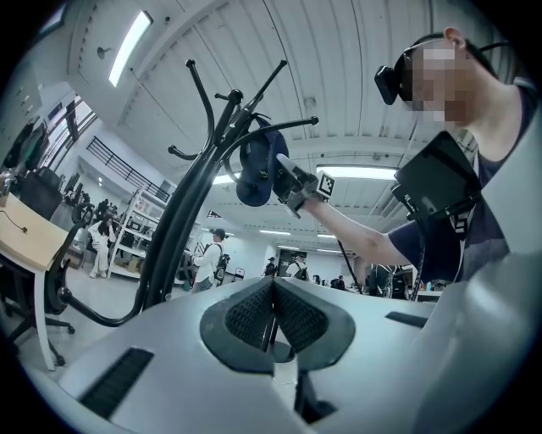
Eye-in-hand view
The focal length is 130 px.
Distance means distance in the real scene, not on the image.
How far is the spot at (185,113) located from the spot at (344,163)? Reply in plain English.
distance from the spot at (185,113) to the spot at (344,163) is roughly 2.58 m

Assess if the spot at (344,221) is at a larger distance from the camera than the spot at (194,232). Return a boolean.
False

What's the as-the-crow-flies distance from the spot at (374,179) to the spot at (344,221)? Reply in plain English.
Taking depth into account, the spot at (374,179) and the spot at (344,221) are 2.38 m apart.

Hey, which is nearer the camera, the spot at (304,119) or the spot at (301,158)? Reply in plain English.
Between the spot at (304,119) and the spot at (301,158), the one more in the foreground is the spot at (304,119).

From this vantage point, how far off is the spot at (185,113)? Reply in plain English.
The distance from the camera to the spot at (185,113) comes out to 1.40 m.

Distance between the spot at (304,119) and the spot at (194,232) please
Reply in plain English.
The vector from the spot at (304,119) to the spot at (194,232) has a length of 3.94 m.

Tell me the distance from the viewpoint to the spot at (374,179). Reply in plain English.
The spot at (374,179) sits 1.89 m from the camera.

